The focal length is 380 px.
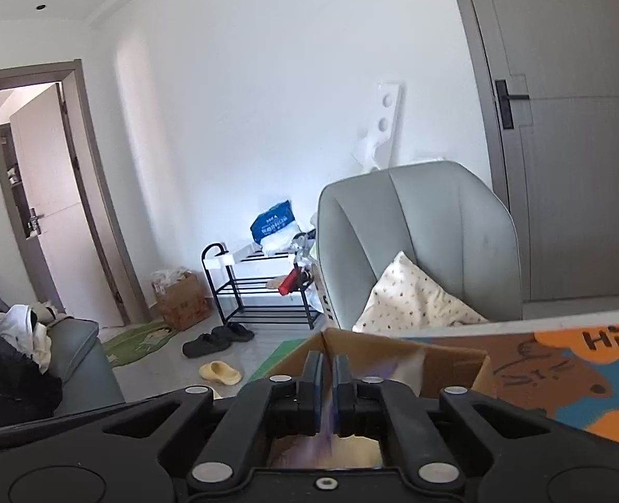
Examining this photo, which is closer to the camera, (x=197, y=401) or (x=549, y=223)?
(x=197, y=401)

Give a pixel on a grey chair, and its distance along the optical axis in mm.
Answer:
[424, 233], 850 mm

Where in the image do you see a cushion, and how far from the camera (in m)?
(411, 298), 0.780 m

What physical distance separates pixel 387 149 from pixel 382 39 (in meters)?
0.534

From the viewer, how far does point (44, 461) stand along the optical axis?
0.049 meters

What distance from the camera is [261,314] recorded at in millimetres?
2269

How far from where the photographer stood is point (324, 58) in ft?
5.634

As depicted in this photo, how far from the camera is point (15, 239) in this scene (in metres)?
1.781

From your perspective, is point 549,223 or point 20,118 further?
point 20,118

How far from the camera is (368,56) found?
1632mm

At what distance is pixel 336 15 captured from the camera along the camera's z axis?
161.4 centimetres

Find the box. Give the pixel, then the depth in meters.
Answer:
(450, 360), 0.253 meters

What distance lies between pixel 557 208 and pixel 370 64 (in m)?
1.099

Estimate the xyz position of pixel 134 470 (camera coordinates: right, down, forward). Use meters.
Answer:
(-0.030, 0.036, 0.052)

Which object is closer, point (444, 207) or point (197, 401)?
point (197, 401)

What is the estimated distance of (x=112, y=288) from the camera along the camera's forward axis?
101.83 inches

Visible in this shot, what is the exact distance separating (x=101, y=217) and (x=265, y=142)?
4.328ft

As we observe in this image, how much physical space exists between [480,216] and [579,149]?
1078mm

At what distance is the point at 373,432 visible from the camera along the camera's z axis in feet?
0.292

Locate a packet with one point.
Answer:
(327, 437)

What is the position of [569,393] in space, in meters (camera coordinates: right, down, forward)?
(0.245, 0.132, 0.287)
